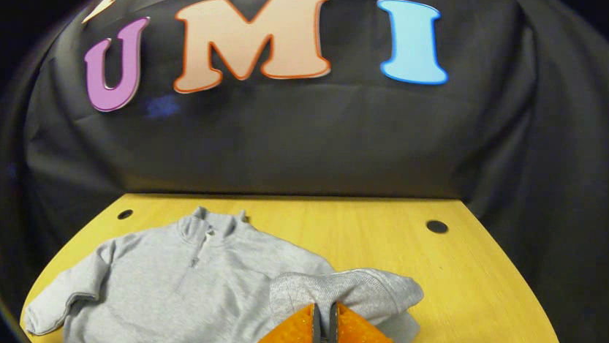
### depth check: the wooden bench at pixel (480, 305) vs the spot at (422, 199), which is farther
The spot at (422, 199) is further away.

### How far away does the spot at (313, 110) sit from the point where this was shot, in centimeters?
I'd say 52.4 cm.

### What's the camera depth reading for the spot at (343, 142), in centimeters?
54.2 cm or so.

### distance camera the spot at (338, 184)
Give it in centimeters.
Estimated at 57.7 cm.

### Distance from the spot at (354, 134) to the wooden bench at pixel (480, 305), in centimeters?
About 47.7 cm.

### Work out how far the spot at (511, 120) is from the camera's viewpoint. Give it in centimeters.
About 47.9 cm.

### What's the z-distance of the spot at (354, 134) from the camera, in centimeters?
Approximately 53.5 cm.

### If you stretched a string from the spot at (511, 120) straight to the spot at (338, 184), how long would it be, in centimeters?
Around 57.9 cm.

